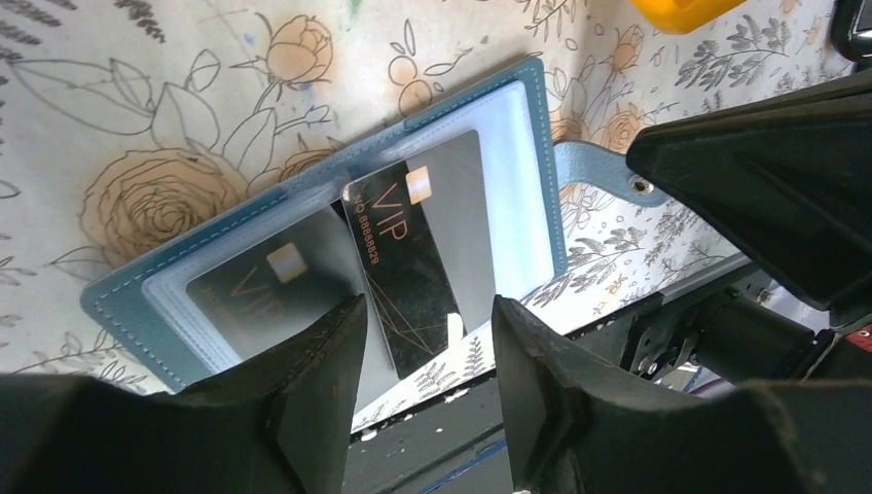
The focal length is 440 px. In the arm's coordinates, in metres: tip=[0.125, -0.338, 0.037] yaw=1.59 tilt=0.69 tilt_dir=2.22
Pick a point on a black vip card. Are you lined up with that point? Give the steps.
Black vip card: pixel (409, 288)
Spot straight below the gripper: (412, 290)
Offset right in the picture ~ -0.001 m
Offset up in the picture ~ 0.000 m
Picture right, in the arm's axes = (cos(yaw), sin(yaw)) = (cos(1.59), sin(1.59)) = (-0.019, 1.000)
Picture up, in the arm's axes = (-sin(yaw), cos(yaw)) = (-1.000, -0.019)
Move = offset right * picture right + offset up * picture up = -0.001 * (-0.019, 1.000) + 0.000 * (-1.000, -0.019) = (0.000, -0.001) m
New position = tip + move = (0.125, -0.338) + (0.000, -0.001) = (0.125, -0.339) m
Length of the move = sqrt(0.000**2 + (-0.001)**2) = 0.001 m
Lined up (within 0.02 m)? 0.001 < 0.02, so yes
